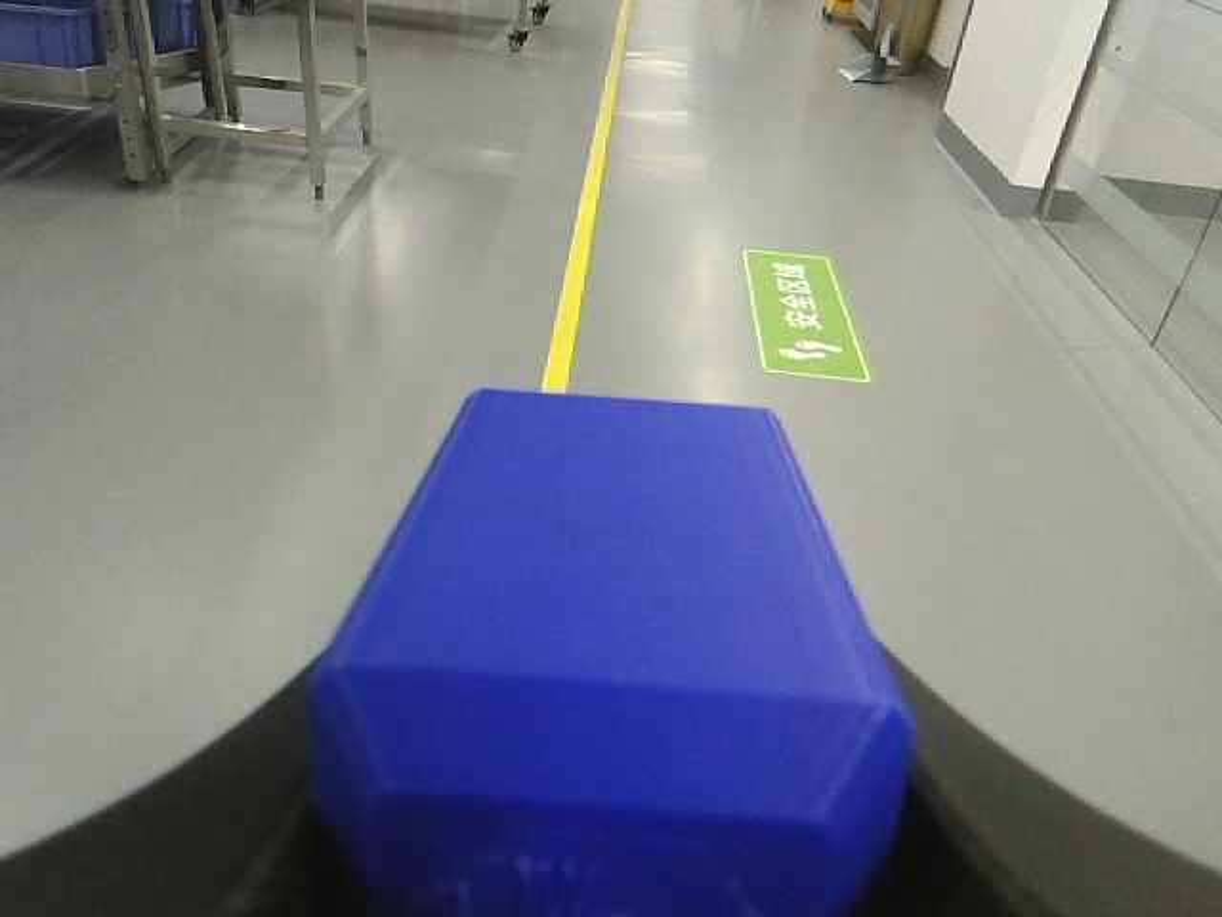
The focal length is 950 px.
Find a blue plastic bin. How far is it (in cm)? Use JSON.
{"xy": [604, 696], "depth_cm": 7.5}
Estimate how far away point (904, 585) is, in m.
1.674
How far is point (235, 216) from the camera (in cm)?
271.3
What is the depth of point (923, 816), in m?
0.079
